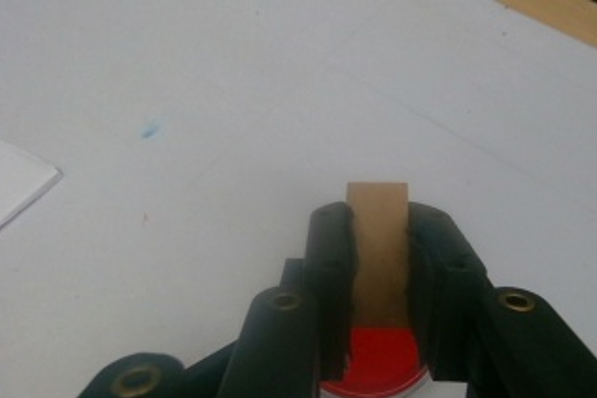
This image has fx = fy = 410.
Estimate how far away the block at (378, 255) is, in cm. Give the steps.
True size ≈ 3.6 cm
Edge pixels: (377, 183), (379, 324)
Size in pixels = sqrt((379 - 377)^2 + (324 - 183)^2) = 141 px
Distance = focal length * true size / size in pixels = 410 * 3.6 / 141 = 10.5 cm
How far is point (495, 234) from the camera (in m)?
0.236
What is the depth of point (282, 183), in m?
0.238
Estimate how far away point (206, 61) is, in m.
0.278
